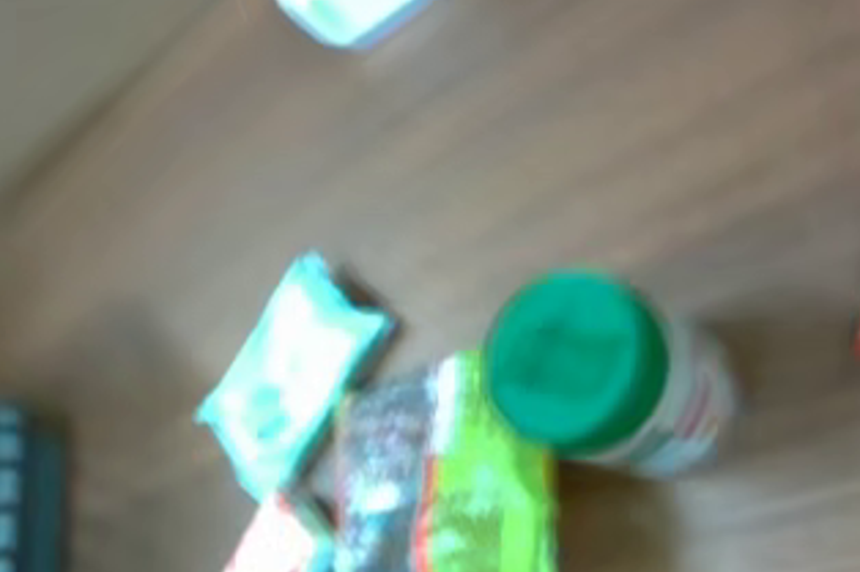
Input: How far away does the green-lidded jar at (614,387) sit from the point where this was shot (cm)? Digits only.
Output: 29.9
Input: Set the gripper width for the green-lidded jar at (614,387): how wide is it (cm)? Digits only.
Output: 6.0
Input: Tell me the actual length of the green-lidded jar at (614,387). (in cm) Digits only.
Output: 9.5
